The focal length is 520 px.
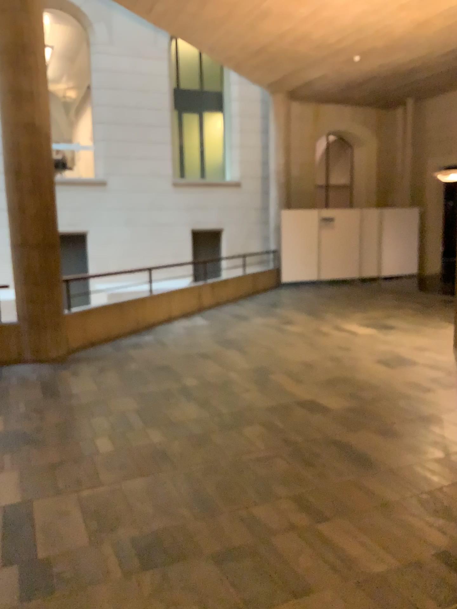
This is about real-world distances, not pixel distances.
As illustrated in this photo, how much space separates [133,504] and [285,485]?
35.3 inches

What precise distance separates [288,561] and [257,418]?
1.77m

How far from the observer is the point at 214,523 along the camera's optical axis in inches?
106

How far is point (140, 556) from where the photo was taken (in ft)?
8.02

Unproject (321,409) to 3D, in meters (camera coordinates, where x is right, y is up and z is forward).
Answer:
(0.77, -0.89, 4.29)

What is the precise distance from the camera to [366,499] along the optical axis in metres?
2.88

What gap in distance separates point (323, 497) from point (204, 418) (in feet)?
4.73

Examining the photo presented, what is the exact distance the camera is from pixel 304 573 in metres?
2.30

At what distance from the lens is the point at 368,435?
148 inches

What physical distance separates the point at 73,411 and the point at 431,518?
9.54 ft

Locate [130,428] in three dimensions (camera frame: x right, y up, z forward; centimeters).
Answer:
(-76, -97, 400)

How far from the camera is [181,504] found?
2898 mm

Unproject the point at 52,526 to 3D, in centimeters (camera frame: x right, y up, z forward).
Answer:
(-93, -118, 272)

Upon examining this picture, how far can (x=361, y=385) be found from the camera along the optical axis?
190 inches

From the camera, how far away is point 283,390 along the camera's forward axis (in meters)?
4.77

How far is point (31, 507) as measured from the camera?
9.55 feet
